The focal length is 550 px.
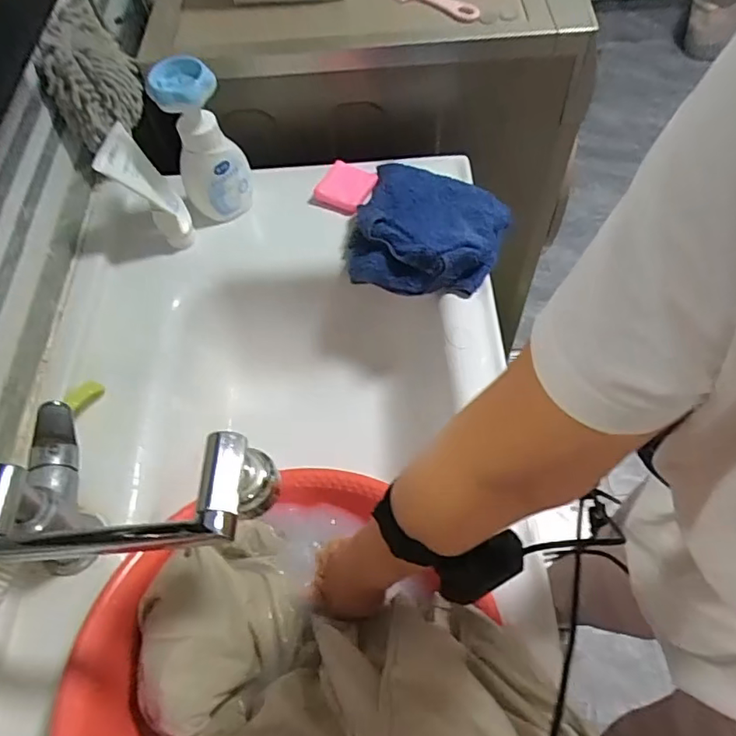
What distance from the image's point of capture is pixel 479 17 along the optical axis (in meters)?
0.709

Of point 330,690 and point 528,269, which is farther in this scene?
point 528,269

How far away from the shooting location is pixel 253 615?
20.66 inches

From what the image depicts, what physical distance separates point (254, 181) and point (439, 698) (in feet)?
1.982

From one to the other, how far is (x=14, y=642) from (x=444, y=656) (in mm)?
372

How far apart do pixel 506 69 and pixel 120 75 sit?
0.487m

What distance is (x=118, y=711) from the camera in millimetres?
463

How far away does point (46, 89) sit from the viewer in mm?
634

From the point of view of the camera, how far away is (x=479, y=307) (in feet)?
2.129

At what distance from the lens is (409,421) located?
0.760 metres

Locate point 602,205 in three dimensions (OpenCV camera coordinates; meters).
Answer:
(0.746, -0.516, 1.755)

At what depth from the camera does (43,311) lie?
60.8 centimetres

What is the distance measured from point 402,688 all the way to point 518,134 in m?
0.723

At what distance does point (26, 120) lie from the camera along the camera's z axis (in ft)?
2.039

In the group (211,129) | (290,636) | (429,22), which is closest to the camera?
(290,636)

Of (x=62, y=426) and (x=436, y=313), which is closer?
(x=62, y=426)

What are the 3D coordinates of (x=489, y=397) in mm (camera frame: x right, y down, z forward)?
(72, 17, 325)

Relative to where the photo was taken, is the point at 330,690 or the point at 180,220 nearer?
the point at 330,690

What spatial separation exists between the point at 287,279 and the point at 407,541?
1.279 feet

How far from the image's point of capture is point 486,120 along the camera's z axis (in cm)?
78.7

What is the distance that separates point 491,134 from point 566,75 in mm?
119

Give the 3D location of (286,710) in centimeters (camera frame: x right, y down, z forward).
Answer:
(-6.8, 28.6, 46.1)

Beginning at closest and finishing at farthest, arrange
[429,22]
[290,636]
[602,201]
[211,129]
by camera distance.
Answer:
[290,636] < [211,129] < [429,22] < [602,201]
